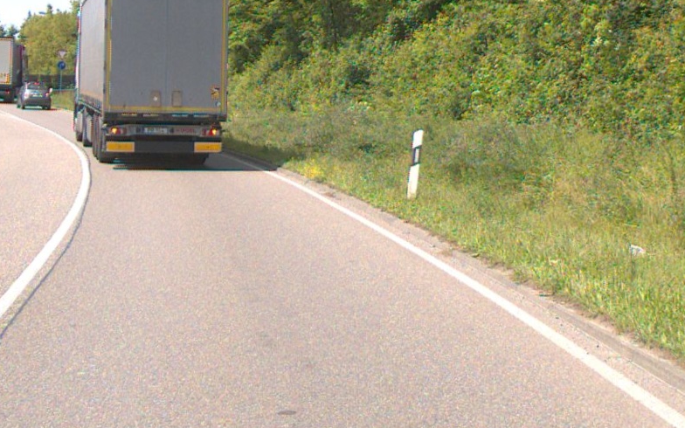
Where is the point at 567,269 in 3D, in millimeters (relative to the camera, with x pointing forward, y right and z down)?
(11094, 1751, 406)

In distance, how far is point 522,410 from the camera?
7065mm

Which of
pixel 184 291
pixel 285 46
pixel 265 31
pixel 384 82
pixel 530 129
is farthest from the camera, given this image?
pixel 265 31

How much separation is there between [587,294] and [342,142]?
21.4m

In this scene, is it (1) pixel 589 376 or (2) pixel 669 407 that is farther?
(1) pixel 589 376

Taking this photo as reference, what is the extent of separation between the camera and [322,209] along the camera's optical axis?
19399mm

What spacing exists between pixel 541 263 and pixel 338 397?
4.70 m

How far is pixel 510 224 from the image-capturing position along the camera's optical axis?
14.8 metres

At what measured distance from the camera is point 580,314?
32.4ft

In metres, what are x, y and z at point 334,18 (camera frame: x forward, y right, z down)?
(44.77, -0.25, -5.93)

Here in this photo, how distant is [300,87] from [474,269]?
34.4 metres

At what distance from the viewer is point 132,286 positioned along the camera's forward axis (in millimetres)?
11438

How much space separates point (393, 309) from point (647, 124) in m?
10.1

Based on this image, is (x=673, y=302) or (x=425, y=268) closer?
(x=673, y=302)

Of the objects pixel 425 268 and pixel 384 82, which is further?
pixel 384 82

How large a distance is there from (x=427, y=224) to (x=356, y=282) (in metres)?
4.42

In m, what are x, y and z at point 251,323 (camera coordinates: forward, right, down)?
(9.67, -0.62, 0.71)

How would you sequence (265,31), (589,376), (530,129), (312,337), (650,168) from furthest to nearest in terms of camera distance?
1. (265,31)
2. (530,129)
3. (650,168)
4. (312,337)
5. (589,376)

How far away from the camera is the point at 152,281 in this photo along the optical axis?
11.8m

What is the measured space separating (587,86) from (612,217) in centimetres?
708

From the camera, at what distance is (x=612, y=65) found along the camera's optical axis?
20882 millimetres

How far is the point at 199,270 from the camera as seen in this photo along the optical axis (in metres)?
12.5

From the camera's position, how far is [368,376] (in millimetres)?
7848
